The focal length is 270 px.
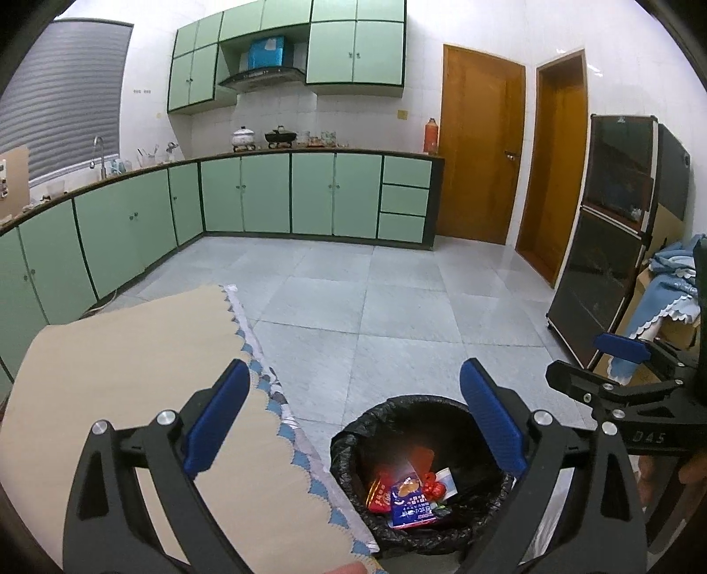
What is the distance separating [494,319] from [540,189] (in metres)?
1.828

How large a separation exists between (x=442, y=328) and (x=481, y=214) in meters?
1.853

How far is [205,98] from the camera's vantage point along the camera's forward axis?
5.984 feet

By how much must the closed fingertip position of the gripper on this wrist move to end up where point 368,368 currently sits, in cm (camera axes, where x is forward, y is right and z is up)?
(92.7, 4.7, -27.4)

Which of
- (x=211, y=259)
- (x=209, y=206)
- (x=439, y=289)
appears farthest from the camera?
(x=209, y=206)

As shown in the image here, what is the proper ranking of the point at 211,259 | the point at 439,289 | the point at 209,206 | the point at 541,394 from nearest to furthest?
the point at 541,394 → the point at 439,289 → the point at 211,259 → the point at 209,206

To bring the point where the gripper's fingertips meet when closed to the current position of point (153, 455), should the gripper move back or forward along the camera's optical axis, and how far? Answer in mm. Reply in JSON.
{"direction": "back", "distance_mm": 81}

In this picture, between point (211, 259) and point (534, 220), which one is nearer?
point (211, 259)

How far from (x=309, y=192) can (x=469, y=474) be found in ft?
7.058

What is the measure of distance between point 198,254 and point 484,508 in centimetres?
240.9

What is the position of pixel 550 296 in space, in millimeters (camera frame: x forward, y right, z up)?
(1684, 1472, -40)

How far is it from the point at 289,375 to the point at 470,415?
27.50 inches

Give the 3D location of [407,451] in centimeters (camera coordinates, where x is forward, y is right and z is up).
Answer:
(59.0, 12.7, -40.5)

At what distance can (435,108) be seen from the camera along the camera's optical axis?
2.129 metres

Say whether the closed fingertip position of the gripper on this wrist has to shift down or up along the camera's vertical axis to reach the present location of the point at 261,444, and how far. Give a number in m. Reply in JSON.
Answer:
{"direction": "down", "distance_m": 0.121}

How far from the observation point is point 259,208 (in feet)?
7.294

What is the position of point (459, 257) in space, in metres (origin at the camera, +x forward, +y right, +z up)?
(2.194, 0.874, 0.286)

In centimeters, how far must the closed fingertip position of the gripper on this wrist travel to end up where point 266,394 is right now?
21.1

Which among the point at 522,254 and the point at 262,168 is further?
the point at 522,254

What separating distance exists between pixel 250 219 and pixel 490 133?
249.8 cm

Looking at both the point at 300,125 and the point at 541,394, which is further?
the point at 300,125

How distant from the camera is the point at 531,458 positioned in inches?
2.18

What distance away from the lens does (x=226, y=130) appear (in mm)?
2371

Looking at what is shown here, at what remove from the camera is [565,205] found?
1.824 m

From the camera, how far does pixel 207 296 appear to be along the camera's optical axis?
0.468 m

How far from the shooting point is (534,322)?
1365 mm

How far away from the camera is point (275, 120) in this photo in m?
2.314
